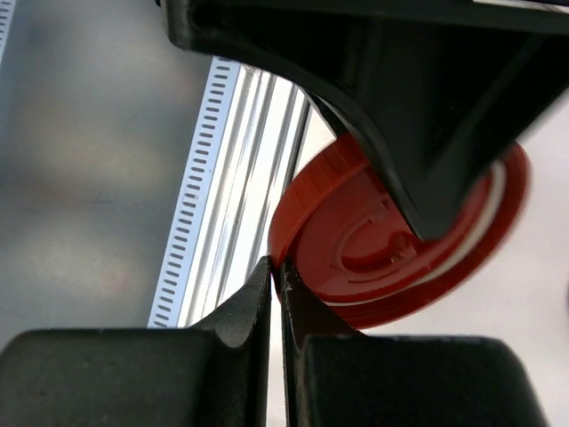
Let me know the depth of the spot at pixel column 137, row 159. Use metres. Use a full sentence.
The camera sees the spot at pixel column 137, row 159 at a depth of 0.450 meters.
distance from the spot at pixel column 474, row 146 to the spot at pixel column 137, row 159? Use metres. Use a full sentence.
The actual distance between the spot at pixel column 474, row 146 and the spot at pixel column 137, row 159 is close to 0.427 meters.
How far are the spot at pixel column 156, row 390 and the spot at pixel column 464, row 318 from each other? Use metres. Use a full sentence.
As the crow flies, the spot at pixel column 156, row 390 to the spot at pixel column 464, row 318 is 0.389 meters.
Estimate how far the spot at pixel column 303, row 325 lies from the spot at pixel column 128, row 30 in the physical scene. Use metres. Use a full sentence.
Going straight from the spot at pixel column 128, row 30 to the spot at pixel column 303, row 325 covers 0.522 meters.
